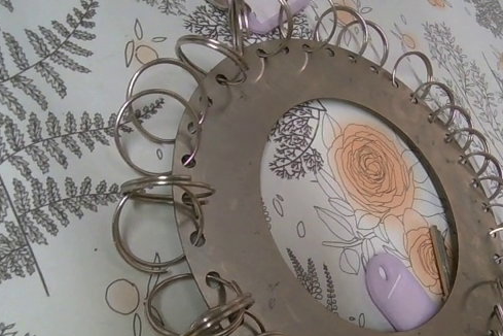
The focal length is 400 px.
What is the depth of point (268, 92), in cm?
14.2
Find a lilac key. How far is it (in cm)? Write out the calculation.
Pixel: (398, 296)
Edges: (368, 262), (424, 323)
Size in pixels = sqrt((424 - 368)**2 + (323 - 262)**2) = 83 px
Physical size ~ 3.0 cm
Depth = focal length * physical size / size in pixels = 400 * 3.0 / 83 = 14.5 cm
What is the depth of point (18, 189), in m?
0.093
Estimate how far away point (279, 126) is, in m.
0.139
